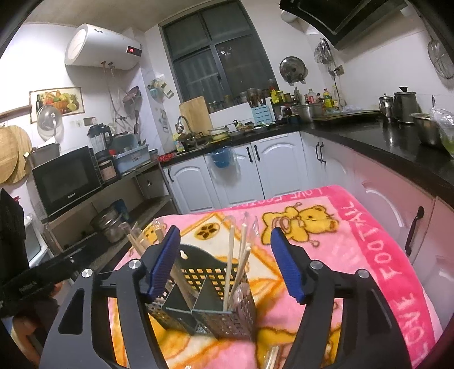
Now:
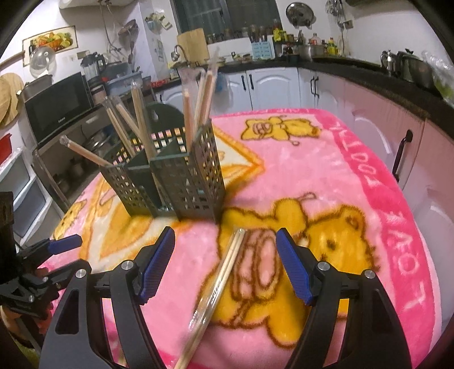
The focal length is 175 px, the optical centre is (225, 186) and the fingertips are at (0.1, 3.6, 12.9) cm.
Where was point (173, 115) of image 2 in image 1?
[203, 257]
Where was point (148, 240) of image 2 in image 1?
[190, 355]
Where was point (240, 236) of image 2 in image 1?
[275, 351]
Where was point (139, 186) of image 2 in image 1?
[177, 318]
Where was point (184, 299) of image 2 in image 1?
out of view
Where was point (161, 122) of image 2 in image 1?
[190, 261]
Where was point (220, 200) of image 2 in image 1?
[253, 322]
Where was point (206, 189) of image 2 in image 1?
[246, 326]
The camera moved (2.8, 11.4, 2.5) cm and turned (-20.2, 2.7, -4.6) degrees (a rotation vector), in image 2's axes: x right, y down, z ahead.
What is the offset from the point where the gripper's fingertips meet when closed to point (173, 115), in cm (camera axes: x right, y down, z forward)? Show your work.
Same point in image 1: (203, 257)
Lens distortion: too large to triangulate
Depth ≈ 22.6 cm
Right of the camera ≈ -7.3 cm
Down from the camera ≈ -10.1 cm
From the fingertips = (right, down, depth) − fingertips = (-7.3, -10.1, 22.6) − (0.1, 3.6, 12.9) = (-7.4, -13.7, 9.7) cm
Between the fingers? no
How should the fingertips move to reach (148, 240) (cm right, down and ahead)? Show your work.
Same point in image 1: (190, 355)
Lens distortion: too large to triangulate
Depth ≈ 23.5 cm
Right of the camera ≈ -11.5 cm
Down from the camera ≈ 8.0 cm
From the fingertips = (right, down, depth) − fingertips = (-11.5, 8.0, 23.5) − (0.1, 3.6, 12.9) = (-11.6, 4.4, 10.6) cm
Between the fingers? no
